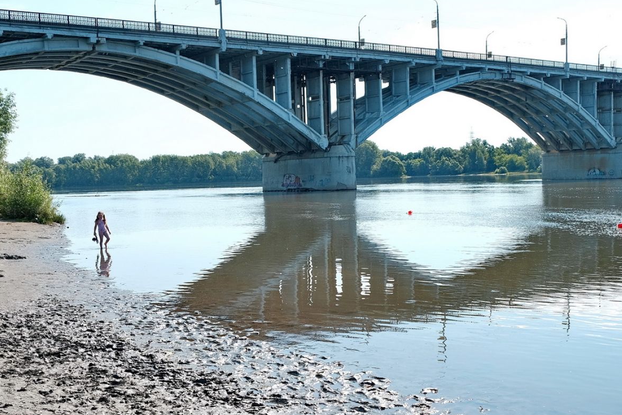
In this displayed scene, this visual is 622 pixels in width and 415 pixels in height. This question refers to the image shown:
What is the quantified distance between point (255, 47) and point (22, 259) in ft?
142

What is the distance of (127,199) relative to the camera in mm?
76473

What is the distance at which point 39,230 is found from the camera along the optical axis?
94.8 ft

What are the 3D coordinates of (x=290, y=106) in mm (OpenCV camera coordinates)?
(-1793, -8698, 65051)

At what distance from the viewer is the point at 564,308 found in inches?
454

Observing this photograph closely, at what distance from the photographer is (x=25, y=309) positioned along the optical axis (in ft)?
37.4

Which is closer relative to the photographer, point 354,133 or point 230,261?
point 230,261

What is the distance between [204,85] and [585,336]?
53.9 metres

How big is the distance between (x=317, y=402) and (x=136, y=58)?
51210mm

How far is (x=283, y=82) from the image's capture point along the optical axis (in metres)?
64.0

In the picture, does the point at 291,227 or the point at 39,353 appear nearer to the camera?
the point at 39,353

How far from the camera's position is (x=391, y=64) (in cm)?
7143

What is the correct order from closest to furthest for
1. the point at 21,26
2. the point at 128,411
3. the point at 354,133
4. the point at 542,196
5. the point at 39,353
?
the point at 128,411 < the point at 39,353 < the point at 21,26 < the point at 542,196 < the point at 354,133

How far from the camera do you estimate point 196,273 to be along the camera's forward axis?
1691 centimetres

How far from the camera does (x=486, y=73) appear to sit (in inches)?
2961

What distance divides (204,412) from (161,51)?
51.8 m

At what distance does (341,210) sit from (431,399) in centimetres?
3710

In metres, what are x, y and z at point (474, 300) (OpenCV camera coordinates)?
(2.74, 1.56, 12.36)

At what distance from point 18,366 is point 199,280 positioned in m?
7.87

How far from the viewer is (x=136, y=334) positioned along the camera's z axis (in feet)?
31.8

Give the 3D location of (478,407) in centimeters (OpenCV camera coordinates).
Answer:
(148, 178, 652)

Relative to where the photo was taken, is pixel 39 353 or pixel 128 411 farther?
pixel 39 353

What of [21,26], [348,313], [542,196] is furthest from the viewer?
[542,196]
